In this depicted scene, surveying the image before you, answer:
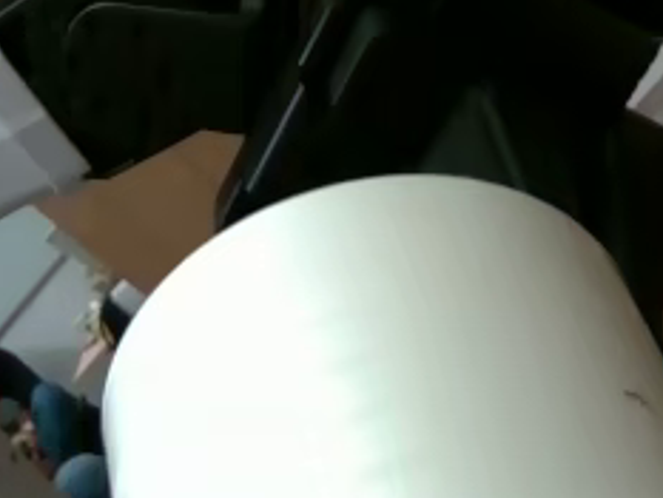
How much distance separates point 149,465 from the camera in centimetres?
9.4

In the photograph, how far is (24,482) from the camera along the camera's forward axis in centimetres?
44.0

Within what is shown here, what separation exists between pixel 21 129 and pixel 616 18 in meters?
0.190

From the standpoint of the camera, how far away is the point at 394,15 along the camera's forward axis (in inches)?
6.75

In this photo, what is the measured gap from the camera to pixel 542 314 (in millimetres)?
89

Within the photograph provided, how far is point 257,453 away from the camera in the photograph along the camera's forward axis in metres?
0.084

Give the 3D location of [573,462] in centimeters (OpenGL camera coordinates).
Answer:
(2.0, -1.8, -7.6)

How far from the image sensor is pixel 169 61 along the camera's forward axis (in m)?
0.260

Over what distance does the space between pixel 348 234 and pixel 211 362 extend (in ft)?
0.062

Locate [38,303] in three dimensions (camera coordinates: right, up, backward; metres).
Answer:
(-0.848, -0.159, -2.739)

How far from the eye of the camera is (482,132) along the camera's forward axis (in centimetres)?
16.7

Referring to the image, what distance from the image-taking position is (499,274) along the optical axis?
3.62 inches

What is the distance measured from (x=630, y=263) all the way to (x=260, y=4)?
134 mm

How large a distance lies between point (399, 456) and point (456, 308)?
0.017m

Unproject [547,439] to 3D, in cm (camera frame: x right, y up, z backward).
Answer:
(1.9, -1.6, -7.7)

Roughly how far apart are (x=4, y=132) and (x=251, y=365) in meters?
0.231

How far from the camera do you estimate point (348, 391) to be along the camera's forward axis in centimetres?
8.4
